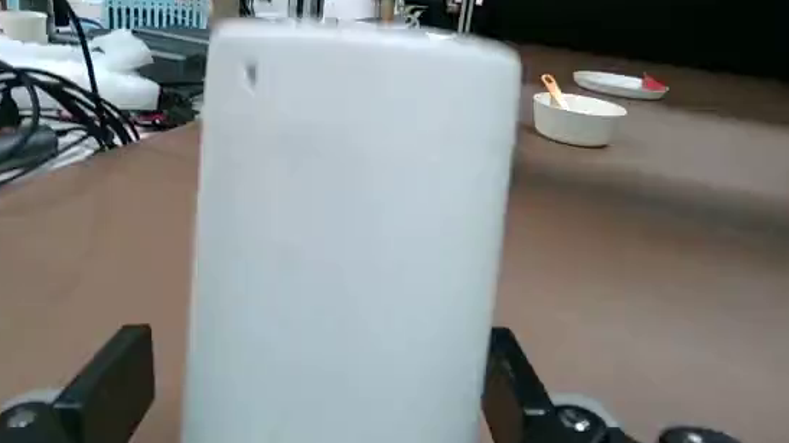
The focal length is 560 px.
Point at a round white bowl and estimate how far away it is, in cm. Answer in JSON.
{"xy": [586, 126], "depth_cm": 69.9}
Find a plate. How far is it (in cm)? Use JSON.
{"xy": [605, 82], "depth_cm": 110.8}
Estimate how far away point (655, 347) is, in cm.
32.4
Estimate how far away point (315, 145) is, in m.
0.097
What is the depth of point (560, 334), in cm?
32.8
